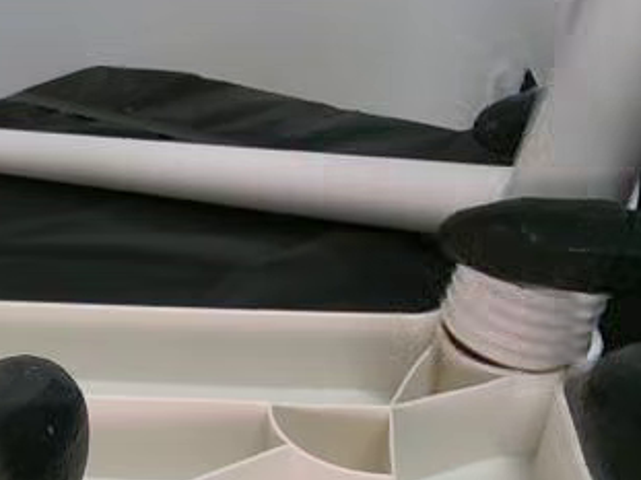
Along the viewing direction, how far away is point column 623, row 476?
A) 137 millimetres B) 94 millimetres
B
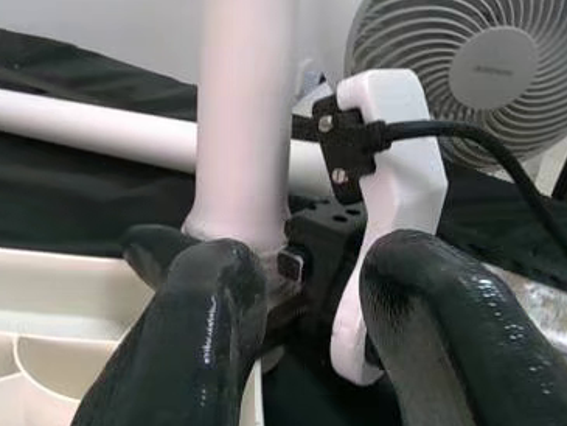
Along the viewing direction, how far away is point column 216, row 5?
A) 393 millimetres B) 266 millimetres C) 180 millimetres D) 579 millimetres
B
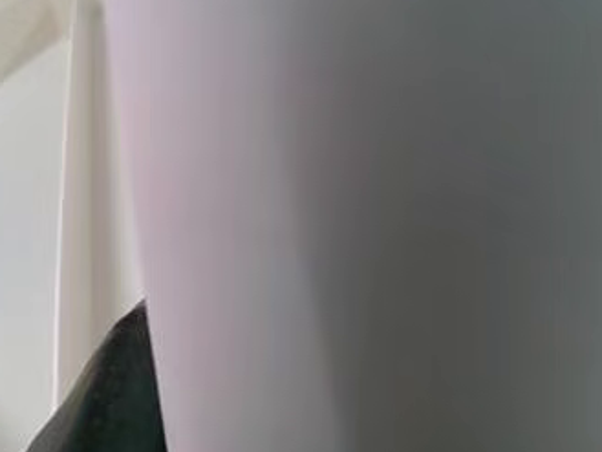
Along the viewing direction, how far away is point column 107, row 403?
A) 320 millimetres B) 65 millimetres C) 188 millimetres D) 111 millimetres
B
